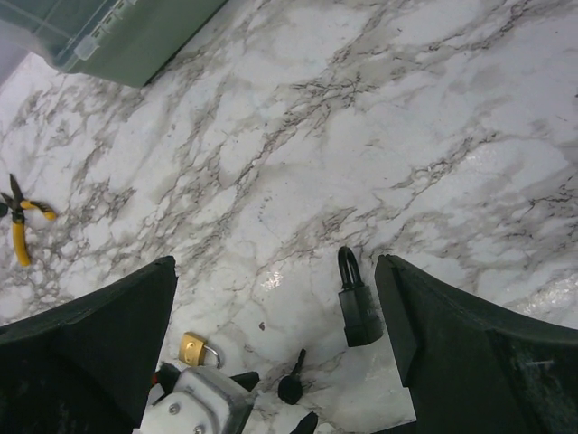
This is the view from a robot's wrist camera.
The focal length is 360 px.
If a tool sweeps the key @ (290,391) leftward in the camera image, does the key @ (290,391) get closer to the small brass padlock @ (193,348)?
yes
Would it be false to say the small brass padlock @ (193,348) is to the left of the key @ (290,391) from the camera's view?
no
